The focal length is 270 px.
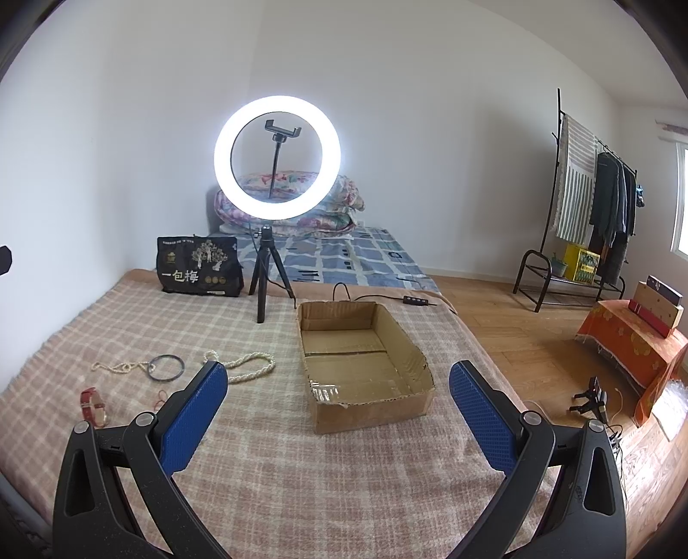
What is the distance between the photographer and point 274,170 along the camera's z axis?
0.481m

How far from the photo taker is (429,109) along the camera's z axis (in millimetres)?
1418

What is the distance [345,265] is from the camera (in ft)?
3.176

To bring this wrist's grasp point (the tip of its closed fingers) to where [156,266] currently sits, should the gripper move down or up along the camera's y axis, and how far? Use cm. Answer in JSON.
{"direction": "up", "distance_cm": 8.7}

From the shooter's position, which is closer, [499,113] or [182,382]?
[182,382]

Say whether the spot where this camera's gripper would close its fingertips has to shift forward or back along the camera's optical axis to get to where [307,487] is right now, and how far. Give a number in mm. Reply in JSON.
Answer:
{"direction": "forward", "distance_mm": 98}

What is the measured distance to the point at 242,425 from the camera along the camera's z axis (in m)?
0.296

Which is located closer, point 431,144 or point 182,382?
point 182,382

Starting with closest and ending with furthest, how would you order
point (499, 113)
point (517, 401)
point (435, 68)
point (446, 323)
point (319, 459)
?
point (319, 459), point (517, 401), point (446, 323), point (435, 68), point (499, 113)

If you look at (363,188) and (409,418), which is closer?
(409,418)

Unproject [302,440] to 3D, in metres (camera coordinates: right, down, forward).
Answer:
(-0.046, 0.196, 0.290)

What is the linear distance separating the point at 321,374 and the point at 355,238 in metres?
1.077

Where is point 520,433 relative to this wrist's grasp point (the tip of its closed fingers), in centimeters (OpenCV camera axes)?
(5.3, 0.8, -7.4)

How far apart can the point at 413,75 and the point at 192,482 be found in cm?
208.8

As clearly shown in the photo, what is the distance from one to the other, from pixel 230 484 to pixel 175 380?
0.664ft

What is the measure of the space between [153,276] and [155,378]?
45.2 centimetres

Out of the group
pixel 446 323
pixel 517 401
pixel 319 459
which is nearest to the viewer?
pixel 319 459

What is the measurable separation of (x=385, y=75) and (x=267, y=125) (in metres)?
1.470

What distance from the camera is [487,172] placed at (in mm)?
1585

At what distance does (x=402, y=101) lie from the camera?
4.601 ft

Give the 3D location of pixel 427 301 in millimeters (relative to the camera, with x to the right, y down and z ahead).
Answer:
(237, 42, 687)

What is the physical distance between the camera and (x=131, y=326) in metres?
0.433

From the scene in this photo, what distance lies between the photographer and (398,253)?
3.972 ft

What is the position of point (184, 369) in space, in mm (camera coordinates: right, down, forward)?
(-256, 139, 370)

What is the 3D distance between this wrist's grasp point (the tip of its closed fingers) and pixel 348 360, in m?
0.328

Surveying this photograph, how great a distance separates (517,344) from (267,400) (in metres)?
1.272

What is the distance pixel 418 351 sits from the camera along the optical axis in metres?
0.393
